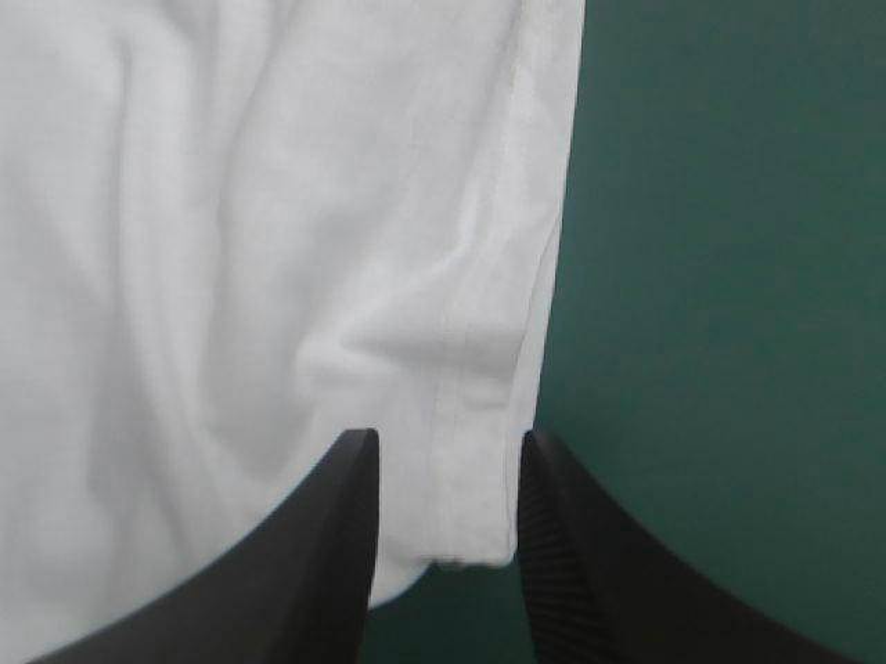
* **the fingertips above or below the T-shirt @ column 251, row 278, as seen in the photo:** below
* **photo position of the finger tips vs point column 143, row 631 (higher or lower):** higher
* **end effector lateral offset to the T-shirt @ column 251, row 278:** 5.7 cm left
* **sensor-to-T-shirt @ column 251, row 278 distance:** 20.1 cm
